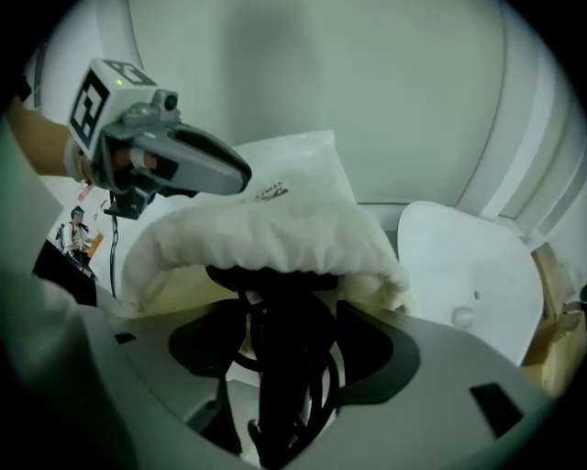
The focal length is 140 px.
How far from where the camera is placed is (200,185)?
10.0cm

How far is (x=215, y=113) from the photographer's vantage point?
0.406 metres

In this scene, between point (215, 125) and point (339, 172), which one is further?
point (215, 125)

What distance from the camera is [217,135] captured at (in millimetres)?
480

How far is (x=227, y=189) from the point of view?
11.3 centimetres

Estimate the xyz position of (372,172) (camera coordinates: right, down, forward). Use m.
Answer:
(0.357, -0.278, 0.541)

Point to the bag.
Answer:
(265,229)

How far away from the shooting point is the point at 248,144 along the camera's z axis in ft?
1.312

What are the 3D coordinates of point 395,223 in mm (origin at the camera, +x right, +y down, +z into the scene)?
(509, -52, 596)

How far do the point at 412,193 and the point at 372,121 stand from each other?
1.439 feet

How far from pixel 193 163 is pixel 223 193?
35 mm

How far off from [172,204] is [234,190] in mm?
561

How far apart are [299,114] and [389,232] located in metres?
0.623

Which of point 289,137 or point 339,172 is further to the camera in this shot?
point 289,137

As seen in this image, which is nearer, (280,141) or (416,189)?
(280,141)

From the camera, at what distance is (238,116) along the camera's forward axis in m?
0.419

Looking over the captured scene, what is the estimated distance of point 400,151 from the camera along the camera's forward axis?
440 millimetres

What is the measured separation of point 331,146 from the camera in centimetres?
34.6
